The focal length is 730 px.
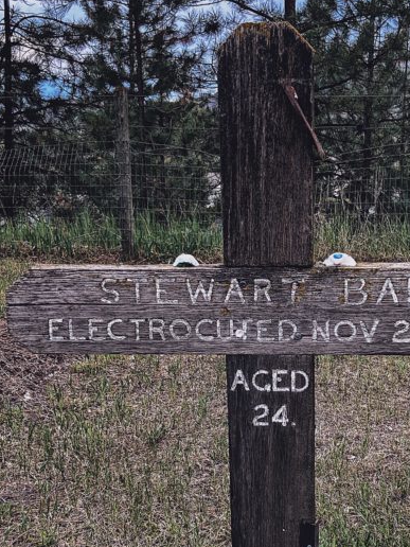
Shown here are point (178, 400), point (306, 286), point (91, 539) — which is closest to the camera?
point (306, 286)

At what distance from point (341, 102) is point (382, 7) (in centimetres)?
154

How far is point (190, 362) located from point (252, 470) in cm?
354

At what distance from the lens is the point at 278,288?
1.73 metres

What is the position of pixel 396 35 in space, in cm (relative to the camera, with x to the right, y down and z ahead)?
(315, -386, 1236)

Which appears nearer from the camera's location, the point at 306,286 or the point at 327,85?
the point at 306,286

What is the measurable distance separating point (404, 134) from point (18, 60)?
6752 millimetres

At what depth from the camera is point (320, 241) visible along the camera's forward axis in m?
8.53

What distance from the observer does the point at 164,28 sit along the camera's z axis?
1391 cm

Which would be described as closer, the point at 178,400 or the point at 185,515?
the point at 185,515

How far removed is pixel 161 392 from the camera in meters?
4.50

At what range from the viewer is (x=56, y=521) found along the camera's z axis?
2.92 m

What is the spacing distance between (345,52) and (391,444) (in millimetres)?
9596

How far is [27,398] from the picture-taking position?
14.3ft

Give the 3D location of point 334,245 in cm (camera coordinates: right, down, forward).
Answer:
(149, -32, 846)

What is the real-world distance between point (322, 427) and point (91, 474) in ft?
4.32

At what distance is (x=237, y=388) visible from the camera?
1.80 m

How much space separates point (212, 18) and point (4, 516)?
11.5 metres

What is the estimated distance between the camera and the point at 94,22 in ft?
45.0

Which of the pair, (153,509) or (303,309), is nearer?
(303,309)

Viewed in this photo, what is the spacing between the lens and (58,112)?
1346cm

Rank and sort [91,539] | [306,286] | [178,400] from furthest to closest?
[178,400] → [91,539] → [306,286]

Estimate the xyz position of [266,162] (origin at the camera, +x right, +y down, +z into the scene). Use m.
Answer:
(0.15, -0.26, 1.78)
